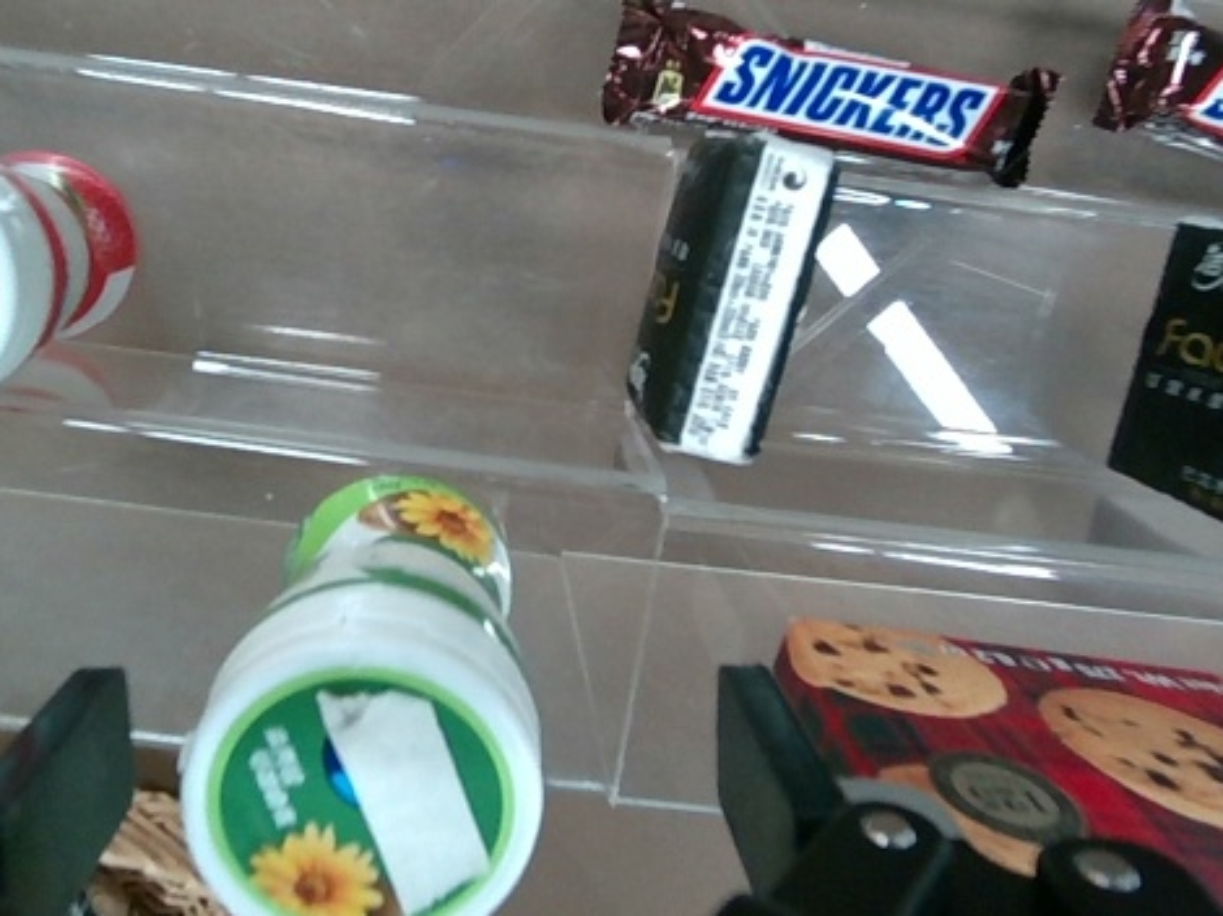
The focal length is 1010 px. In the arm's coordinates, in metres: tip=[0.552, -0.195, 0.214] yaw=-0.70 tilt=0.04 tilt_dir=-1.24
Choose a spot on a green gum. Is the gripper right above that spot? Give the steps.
Green gum: at (368, 771)
Spot straight below the gripper: (427, 678)
Gap right in the picture ~ -0.009 m
Gap up in the picture ~ -0.010 m
Picture right, in the arm's axes = (cos(yaw), sin(yaw)) = (cos(-0.70), sin(-0.70)) = (0.765, -0.644)
Picture up, in the arm's axes = (-sin(yaw), cos(yaw)) = (0.644, 0.765)
Move = gap right * picture right + gap up * picture up = -0.009 * (0.765, -0.644) + (-0.010) * (0.644, 0.765) = (-0.013, -0.002) m
Goal = tip + move = (0.552, -0.195) + (-0.013, -0.002) = (0.539, -0.197) m
Length of the move = sqrt((-0.013)**2 + (-0.002)**2) = 0.013 m
Lined up (within 0.02 m)? 0.013 < 0.02, so yes
